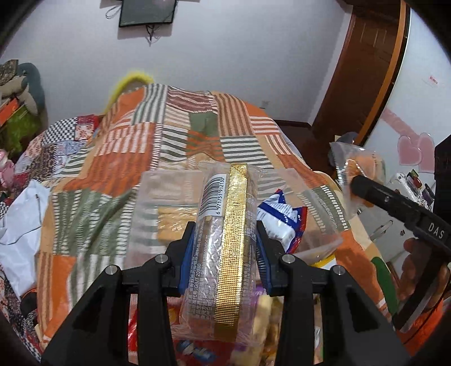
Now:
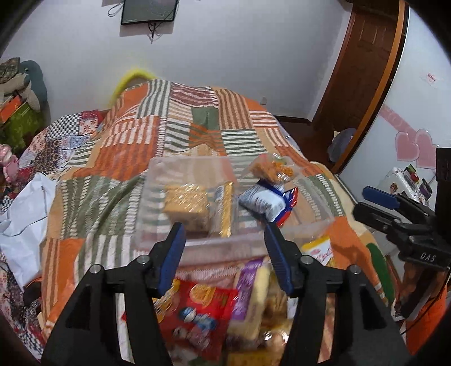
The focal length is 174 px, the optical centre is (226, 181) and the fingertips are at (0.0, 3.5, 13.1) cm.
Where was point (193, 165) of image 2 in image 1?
[190, 177]
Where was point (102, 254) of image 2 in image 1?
[94, 275]
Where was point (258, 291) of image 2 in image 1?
[260, 320]
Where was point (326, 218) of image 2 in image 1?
[331, 233]
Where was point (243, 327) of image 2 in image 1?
[244, 357]
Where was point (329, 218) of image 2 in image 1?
[335, 233]
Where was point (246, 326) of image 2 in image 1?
[247, 356]
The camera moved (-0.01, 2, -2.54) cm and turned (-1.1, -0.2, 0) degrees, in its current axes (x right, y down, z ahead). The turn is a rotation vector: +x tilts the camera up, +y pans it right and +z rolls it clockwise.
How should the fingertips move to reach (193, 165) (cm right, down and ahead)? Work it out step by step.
Match in image 1: (190, 177)
Lens distortion: small
Corrected for the turn = (190, 177) rotated by (1.1, 0.2, 0) degrees = (191, 174)
Disparity in y = 174 - 165 = 9 px, too small to triangulate
Estimated depth ≈ 28.6 cm
Right of the camera ≈ -5.5 cm
Down from the camera ≈ -2.8 cm
From the fingertips = (right, down, depth) - fingertips = (-5.5, -2.8, 28.6) - (0.0, 3.5, 13.1) = (-5.5, -6.3, 15.5) cm
If I closed now, would that point be between the fingertips? no
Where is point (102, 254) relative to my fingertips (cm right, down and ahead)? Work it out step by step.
Match in image 1: (94, 275)
Lens distortion: too large to triangulate
Estimated depth ≈ 19.3 cm
Right of the camera ≈ -18.6 cm
Down from the camera ≈ 11.0 cm
From the fingertips = (right, down, depth) - fingertips = (-18.6, 11.0, 19.3) - (0.0, 3.5, 13.1) = (-18.6, 7.5, 6.2) cm
If I closed now, would that point be between the fingertips? no
